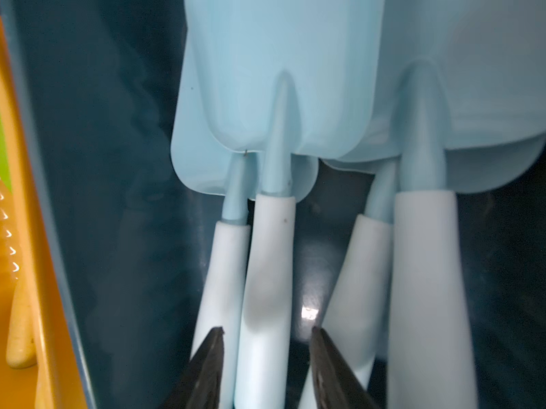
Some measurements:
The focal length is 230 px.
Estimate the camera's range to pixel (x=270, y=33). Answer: Roughly 3.3 in
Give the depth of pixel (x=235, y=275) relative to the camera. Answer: Roughly 4.2 in
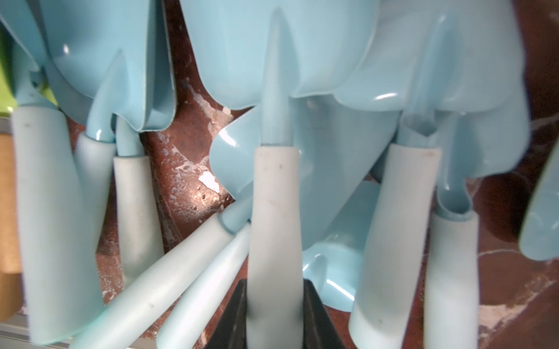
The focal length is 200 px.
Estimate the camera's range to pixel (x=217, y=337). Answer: Roughly 2.4 in
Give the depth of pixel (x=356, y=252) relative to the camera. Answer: Roughly 4.5 in
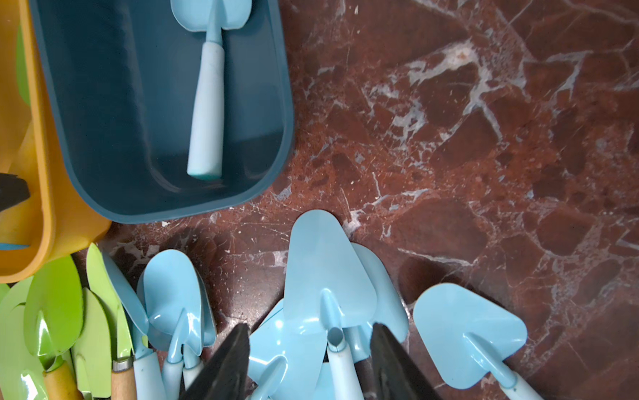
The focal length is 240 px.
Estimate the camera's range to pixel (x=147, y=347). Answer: Roughly 8.4 in
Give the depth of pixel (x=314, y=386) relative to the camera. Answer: Roughly 8.1 in
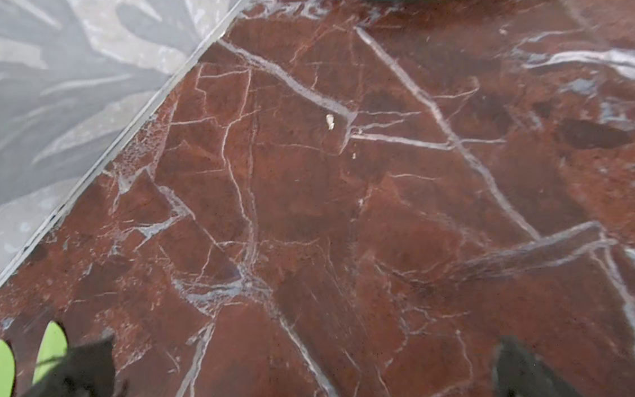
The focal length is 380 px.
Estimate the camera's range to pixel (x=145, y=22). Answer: Roughly 9.9 in
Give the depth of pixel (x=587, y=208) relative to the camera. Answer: Roughly 6.6 in
